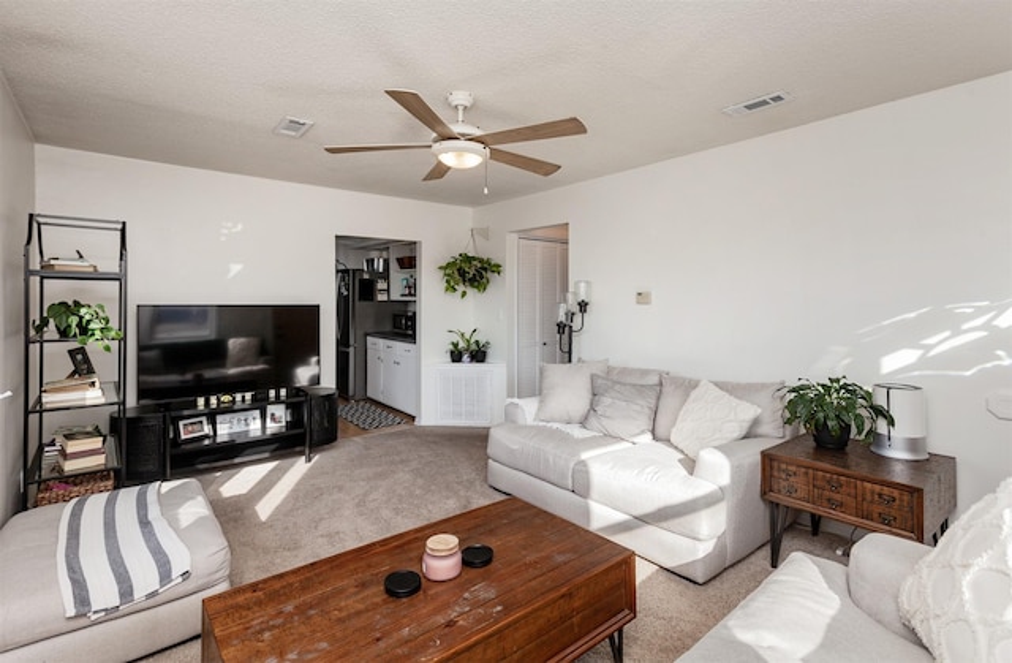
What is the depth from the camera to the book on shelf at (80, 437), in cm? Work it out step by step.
Edge pixels: (55, 440), (105, 436)
Real span across the line of sight ~ 30.2 cm
Span in the image = sqrt((105 - 55)**2 + (440 - 436)**2) = 50 px
Focal length ~ 500 px
Distance from the camera = focal length * real span / span in the image = 500 * 30.2 / 50 = 302.0 cm
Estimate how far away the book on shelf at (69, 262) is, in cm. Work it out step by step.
Edge pixels: (40, 264), (96, 264)
Real span across the line of sight ~ 33.4 cm
Span in the image = 96 - 40 = 56 px
Distance from the camera = focal length * real span / span in the image = 500 * 33.4 / 56 = 298.2 cm
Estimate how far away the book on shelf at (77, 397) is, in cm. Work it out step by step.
Edge pixels: (41, 401), (103, 395)
Real span across the line of sight ~ 36.6 cm
Span in the image = sqrt((103 - 41)**2 + (401 - 395)**2) = 62 px
Distance from the camera = focal length * real span / span in the image = 500 * 36.6 / 62 = 295.2 cm
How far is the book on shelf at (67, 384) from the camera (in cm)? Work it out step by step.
Edge pixels: (43, 387), (98, 380)
Real span across the line of sight ~ 32.5 cm
Span in the image = sqrt((98 - 43)**2 + (387 - 380)**2) = 55 px
Distance from the camera = focal length * real span / span in the image = 500 * 32.5 / 55 = 295.5 cm
